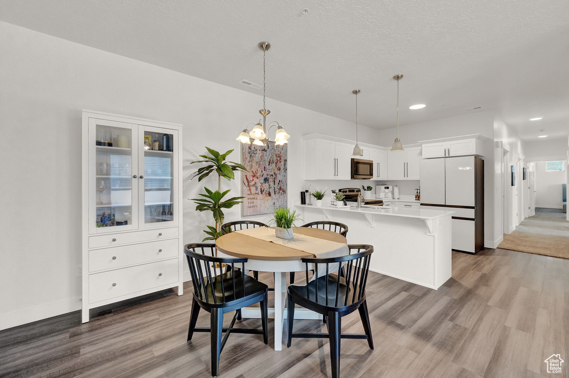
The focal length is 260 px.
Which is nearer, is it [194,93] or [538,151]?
[194,93]

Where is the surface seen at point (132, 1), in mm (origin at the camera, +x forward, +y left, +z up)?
(2037, 1206, 1488)

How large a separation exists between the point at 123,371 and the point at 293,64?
3284mm

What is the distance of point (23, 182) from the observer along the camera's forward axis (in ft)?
7.88

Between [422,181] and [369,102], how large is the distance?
2076 millimetres

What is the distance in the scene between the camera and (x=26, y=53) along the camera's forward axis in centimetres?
241

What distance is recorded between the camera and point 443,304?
2760 millimetres

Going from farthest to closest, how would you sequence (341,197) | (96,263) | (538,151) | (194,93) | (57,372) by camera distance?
(538,151) → (341,197) → (194,93) → (96,263) → (57,372)

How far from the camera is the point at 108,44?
2.67 meters

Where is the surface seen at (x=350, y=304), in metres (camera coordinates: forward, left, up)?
(1.79, -0.46, -0.81)

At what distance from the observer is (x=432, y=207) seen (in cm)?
511

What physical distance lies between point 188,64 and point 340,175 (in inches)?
130

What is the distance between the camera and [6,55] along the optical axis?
2.33 metres

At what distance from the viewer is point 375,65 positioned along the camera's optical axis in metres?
3.08

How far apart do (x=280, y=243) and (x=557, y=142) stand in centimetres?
1119

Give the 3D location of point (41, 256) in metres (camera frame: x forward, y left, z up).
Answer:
(2.49, 2.35, -0.66)

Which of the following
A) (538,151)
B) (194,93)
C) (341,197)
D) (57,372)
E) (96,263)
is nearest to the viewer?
(57,372)

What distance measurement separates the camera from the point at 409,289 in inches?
125

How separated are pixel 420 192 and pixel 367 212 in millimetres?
2563

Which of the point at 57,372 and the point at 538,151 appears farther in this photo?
the point at 538,151

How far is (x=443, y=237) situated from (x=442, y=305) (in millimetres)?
903

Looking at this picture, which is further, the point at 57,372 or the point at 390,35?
the point at 390,35

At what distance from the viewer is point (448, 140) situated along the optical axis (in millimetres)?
4930
